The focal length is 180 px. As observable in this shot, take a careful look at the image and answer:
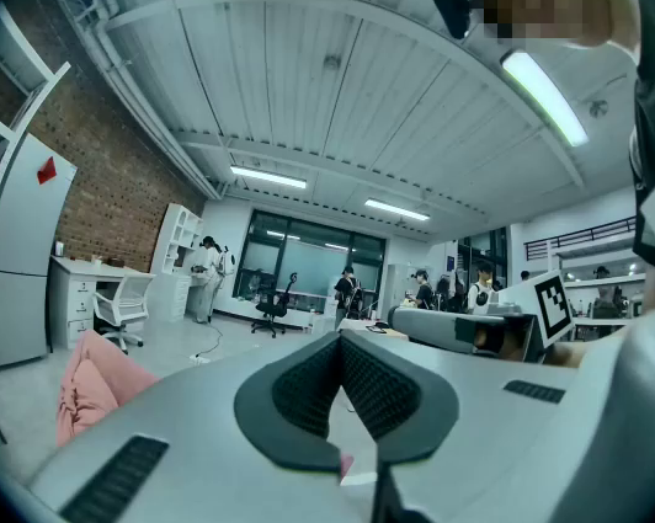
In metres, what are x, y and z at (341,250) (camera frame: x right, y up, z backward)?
(0.346, 0.273, -4.551)

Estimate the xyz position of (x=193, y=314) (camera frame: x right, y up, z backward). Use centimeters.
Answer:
(-248.8, -103.2, -306.2)

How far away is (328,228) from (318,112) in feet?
9.90

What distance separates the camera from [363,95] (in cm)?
131.3

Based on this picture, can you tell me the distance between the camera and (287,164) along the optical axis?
2716mm

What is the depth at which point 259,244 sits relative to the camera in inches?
161.78

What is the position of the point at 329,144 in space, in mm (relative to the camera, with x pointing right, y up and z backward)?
(12, 1489, -2097)

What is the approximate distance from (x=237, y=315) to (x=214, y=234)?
1.78m

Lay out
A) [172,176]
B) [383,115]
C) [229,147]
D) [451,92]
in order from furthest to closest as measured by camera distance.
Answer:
[172,176] > [229,147] > [383,115] > [451,92]

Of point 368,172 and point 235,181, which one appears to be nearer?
point 368,172

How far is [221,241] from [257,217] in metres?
1.01

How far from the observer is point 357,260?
461.7 centimetres

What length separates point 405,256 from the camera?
460.5 cm

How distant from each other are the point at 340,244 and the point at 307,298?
153.2 cm

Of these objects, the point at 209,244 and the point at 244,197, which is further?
the point at 244,197

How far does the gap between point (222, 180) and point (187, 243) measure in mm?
1531

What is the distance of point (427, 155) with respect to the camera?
1.91 metres

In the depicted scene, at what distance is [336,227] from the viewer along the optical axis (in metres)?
4.49

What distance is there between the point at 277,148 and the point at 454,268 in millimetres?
5455

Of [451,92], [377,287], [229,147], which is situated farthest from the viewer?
[377,287]

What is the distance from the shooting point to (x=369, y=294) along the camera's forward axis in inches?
180.61

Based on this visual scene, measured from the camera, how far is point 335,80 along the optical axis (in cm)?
120.4

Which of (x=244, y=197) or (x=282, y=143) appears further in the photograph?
(x=244, y=197)
